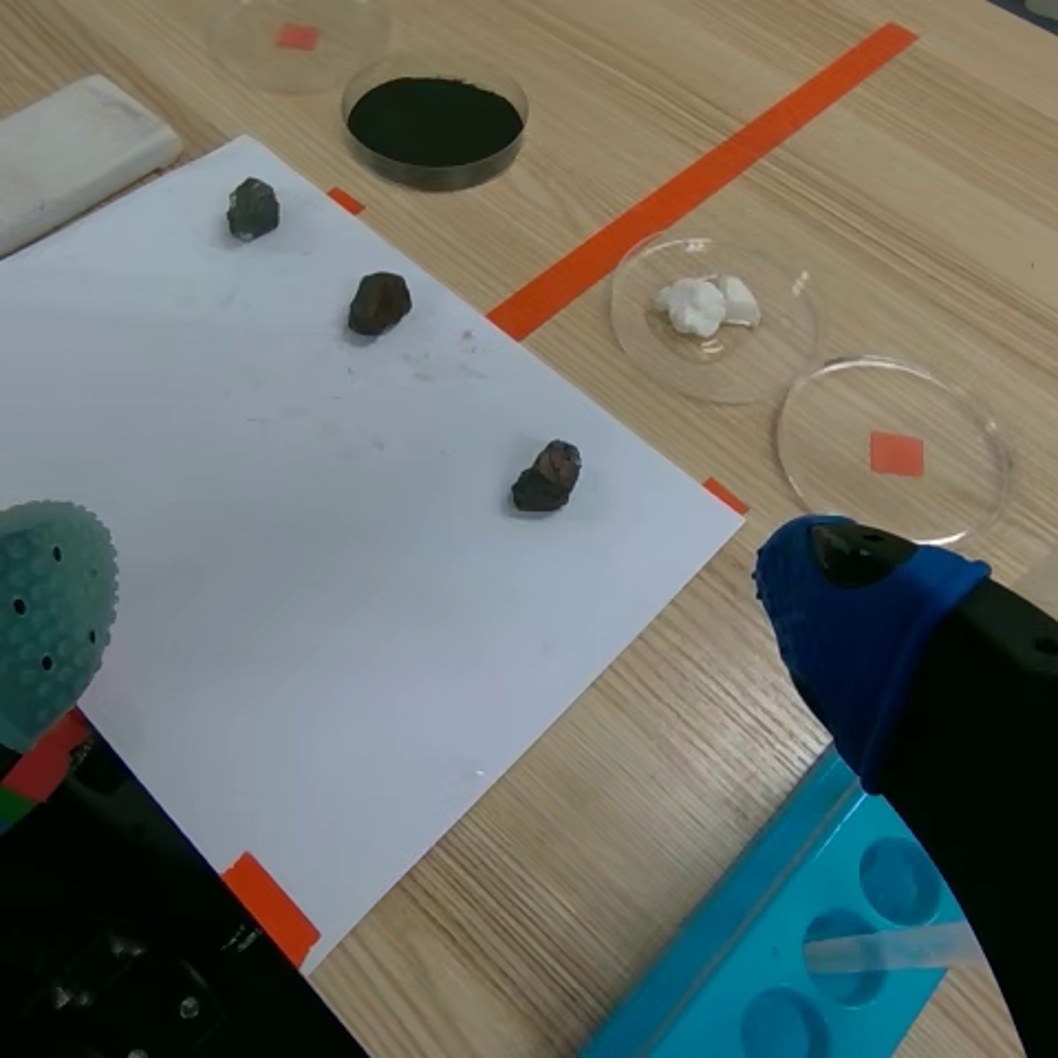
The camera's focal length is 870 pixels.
- Horizontally in the camera view, the space between the dark rock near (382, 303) and the white block near (5, 186) lies on which side of the dark rock, right or left?
- left
- If the white block near (5, 186) tows the dark rock behind it, which way is the pair heading in the image, left or right?
- left
